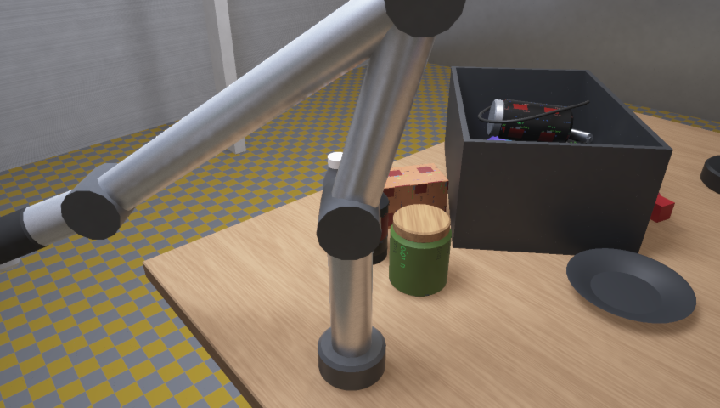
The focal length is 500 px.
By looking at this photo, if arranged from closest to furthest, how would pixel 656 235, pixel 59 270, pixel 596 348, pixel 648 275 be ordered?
pixel 596 348, pixel 648 275, pixel 656 235, pixel 59 270

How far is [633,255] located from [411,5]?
21.13 inches

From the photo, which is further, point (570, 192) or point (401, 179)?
point (401, 179)

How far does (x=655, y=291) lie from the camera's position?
2.118 ft

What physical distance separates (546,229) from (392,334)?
11.04 inches

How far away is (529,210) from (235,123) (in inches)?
17.58

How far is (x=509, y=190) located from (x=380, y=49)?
38.2cm

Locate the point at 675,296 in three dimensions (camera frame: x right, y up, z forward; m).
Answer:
(0.396, -0.116, 0.627)

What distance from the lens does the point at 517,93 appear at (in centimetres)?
98.6

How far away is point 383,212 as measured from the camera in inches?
26.44

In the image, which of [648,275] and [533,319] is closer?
[533,319]

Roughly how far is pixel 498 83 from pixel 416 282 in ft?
1.728

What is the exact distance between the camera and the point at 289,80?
385 millimetres

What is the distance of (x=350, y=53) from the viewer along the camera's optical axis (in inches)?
14.52

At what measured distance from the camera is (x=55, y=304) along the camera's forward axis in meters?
1.572

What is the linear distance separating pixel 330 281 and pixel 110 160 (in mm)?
2389

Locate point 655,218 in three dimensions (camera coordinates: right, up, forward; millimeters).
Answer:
(472, -22, 799)

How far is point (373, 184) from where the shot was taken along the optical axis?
413 millimetres

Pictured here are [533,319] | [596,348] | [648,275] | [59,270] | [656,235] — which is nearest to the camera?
[596,348]

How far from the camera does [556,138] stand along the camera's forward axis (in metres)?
0.819

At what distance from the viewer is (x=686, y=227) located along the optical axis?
78.6 cm

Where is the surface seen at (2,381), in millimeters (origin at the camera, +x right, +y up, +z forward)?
(-941, -466, 1313)

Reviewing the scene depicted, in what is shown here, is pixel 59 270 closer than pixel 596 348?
No
